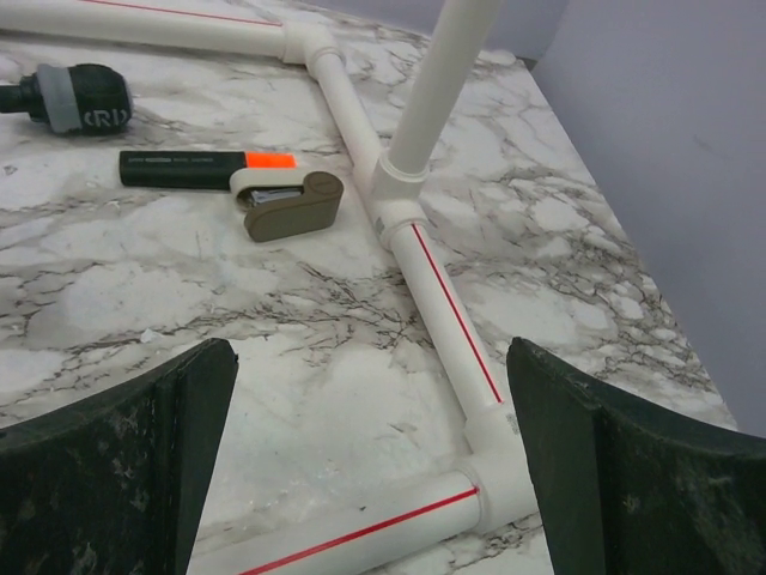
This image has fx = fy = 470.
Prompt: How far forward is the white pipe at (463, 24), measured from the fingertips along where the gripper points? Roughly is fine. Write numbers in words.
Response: Sixteen centimetres

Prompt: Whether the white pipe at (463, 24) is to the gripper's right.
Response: Yes

